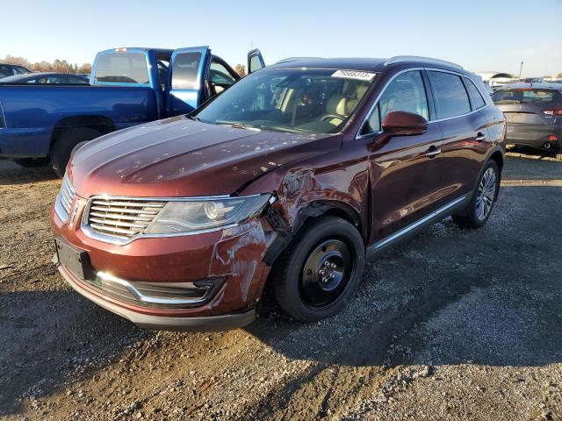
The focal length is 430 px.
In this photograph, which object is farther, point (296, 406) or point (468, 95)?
point (468, 95)

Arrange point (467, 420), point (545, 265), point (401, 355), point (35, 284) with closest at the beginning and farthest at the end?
point (467, 420), point (401, 355), point (35, 284), point (545, 265)

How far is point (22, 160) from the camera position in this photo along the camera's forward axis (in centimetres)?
716

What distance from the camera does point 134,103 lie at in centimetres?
675

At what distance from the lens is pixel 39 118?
19.2 feet

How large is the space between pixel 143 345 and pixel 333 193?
157cm

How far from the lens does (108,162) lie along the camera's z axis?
264 centimetres

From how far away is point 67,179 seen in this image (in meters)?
2.92

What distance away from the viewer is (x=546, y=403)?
2.37 meters

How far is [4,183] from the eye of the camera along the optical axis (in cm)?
647

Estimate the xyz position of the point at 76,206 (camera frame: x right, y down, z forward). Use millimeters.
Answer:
(-1213, -23, 2533)

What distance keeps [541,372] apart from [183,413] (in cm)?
214

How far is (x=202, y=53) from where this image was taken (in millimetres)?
6879

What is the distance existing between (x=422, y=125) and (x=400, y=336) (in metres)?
1.50

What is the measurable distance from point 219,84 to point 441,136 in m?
4.52

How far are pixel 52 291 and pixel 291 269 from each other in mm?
2001

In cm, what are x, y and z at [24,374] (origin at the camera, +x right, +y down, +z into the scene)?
(-148, 95, 246)

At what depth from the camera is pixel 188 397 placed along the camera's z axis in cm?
232

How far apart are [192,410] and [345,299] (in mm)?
1349

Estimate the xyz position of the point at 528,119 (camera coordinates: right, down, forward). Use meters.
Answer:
(5.36, -1.97, 9.25)

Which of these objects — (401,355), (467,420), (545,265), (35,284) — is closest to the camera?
(467,420)

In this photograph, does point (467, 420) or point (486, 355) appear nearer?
point (467, 420)
